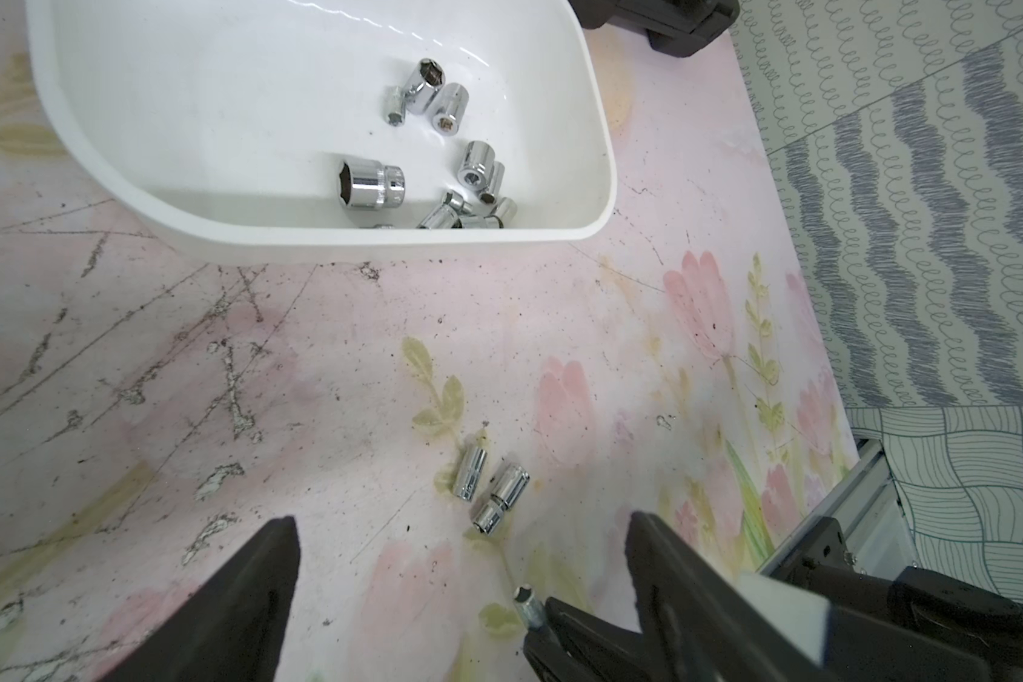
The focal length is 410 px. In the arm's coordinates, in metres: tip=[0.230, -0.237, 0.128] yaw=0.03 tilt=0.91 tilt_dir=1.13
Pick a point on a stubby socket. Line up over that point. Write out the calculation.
Stubby socket: pixel (370, 180)
Spot straight below the gripper: (338, 496)
Gap right in the image ≈ -0.003 m
Gap up in the image ≈ 0.141 m
Image right, in the arm's axes = (cos(yaw), sin(yaw)) = (cos(0.03), sin(0.03)) = (1.000, 0.030)
Image up, in the arm's axes = (-sin(yaw), cos(yaw)) = (-0.030, 1.000)
Move = gap right × image right + gap up × image up = -0.003 × (1.000, 0.030) + 0.141 × (-0.030, 1.000) = (-0.007, 0.141) m
Target = tip + move = (0.230, -0.237) + (-0.007, 0.141) = (0.223, -0.096) m
Distance to move = √((-0.007)² + 0.141²) = 0.141 m
Already lined up (within 0.02 m)? 0.141 ≥ 0.02, so no
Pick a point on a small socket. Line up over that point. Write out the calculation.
Small socket: pixel (476, 168)
Spot straight below the gripper: (338, 496)
Gap right in the image ≈ 0.061 m
Gap up in the image ≈ 0.171 m
Image right, in the arm's axes = (cos(yaw), sin(yaw)) = (cos(0.03), sin(0.03)) = (1.000, 0.030)
Image up, in the arm's axes = (-sin(yaw), cos(yaw)) = (-0.030, 1.000)
Move = gap right × image right + gap up × image up = 0.061 × (1.000, 0.030) + 0.171 × (-0.030, 1.000) = (0.056, 0.173) m
Target = tip + move = (0.230, -0.237) + (0.056, 0.173) = (0.286, -0.064) m
Distance to move = √(0.056² + 0.173²) = 0.182 m
Already lined up (within 0.02 m)? 0.182 ≥ 0.02, so no
